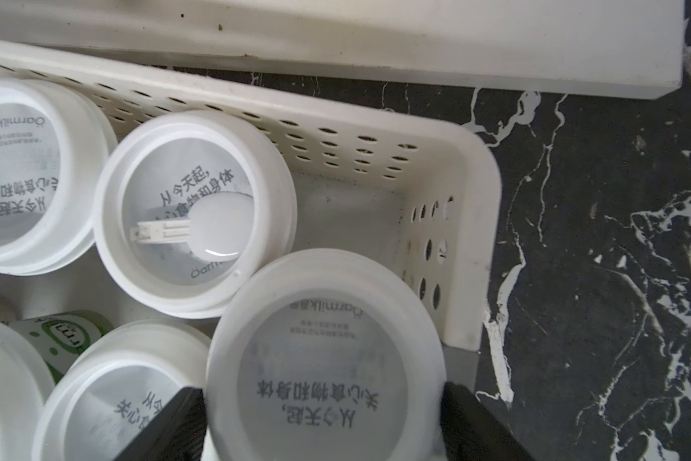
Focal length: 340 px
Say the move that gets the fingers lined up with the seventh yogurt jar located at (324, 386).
0.0 cm to the left, 1.6 cm up.
